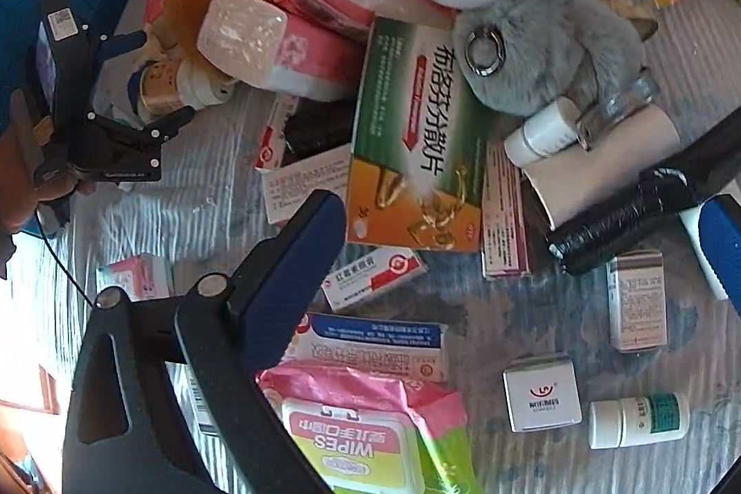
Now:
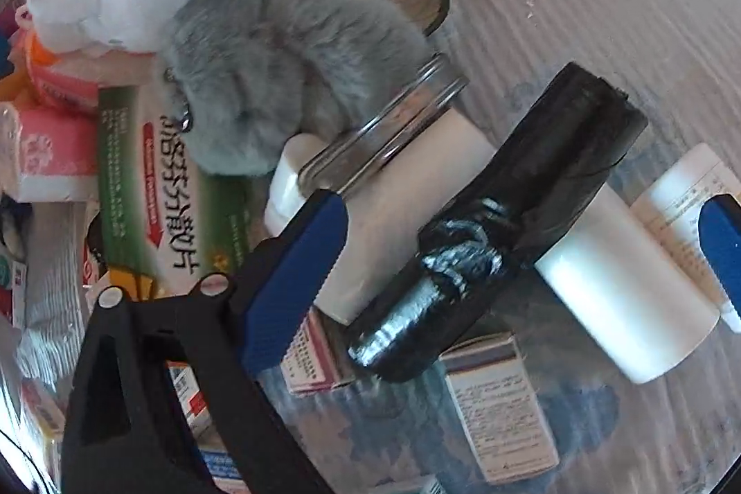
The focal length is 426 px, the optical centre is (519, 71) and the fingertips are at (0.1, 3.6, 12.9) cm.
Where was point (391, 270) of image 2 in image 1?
[600, 196]
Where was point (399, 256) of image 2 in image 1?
[610, 187]
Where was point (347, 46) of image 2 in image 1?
[619, 53]
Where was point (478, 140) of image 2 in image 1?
[671, 129]
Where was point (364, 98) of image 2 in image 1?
[615, 85]
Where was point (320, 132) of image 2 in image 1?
[577, 99]
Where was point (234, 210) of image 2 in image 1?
[480, 135]
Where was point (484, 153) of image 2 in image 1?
[674, 138]
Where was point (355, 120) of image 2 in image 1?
[602, 98]
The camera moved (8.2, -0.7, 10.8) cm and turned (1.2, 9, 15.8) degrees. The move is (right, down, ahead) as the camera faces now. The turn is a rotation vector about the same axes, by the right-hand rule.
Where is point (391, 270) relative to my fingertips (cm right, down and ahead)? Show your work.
In image 1: (600, 196)
Lens distortion: too large to triangulate
Depth by eye ≈ 15.0 cm
Right of the camera ≈ -5.1 cm
Down from the camera ≈ 7.9 cm
From the fingertips = (right, down, depth) - fingertips = (-5.1, 7.9, 15.0) - (0.1, 3.6, 12.9) = (-5.2, 4.3, 2.1) cm
Between the fingers? no
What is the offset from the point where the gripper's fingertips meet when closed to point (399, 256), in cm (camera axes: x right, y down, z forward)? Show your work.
In image 1: (610, 187)
Lens distortion: too large to triangulate
Depth by eye ≈ 15.2 cm
Right of the camera ≈ -4.7 cm
Down from the camera ≈ 7.3 cm
From the fingertips = (right, down, depth) - fingertips = (-4.7, 7.3, 15.2) - (0.1, 3.6, 12.9) = (-4.8, 3.7, 2.3) cm
Between the fingers? no
